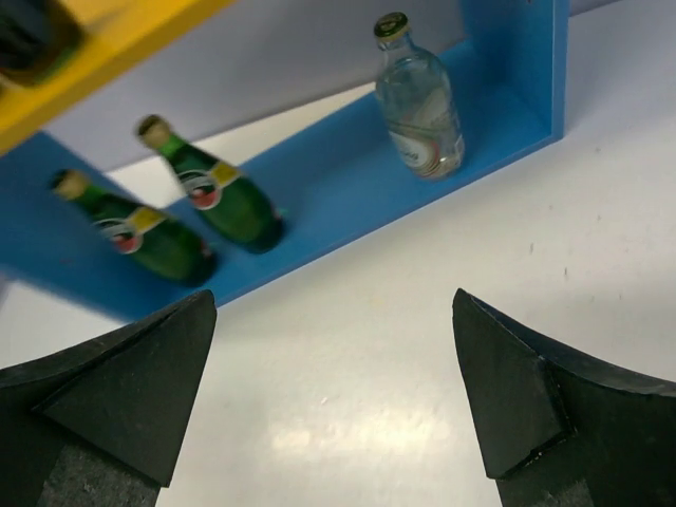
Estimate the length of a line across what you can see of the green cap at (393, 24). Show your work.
Real span ≈ 2.6 cm
Edges: (375, 34), (406, 18)
Apparent span = √((406 − 375)² + (34 − 18)²) = 35 px
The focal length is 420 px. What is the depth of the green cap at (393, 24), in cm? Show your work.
Distance from the camera = focal length × real span ÷ apparent span = 420 × 2.6 ÷ 35 = 31.2 cm
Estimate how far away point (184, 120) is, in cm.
65.3
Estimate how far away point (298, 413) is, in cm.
38.6
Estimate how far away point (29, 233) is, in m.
0.386
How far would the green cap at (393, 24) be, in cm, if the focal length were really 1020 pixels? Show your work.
Distance from the camera = focal length × real span ÷ apparent span = 1020 × 2.6 ÷ 35 = 75.8 cm
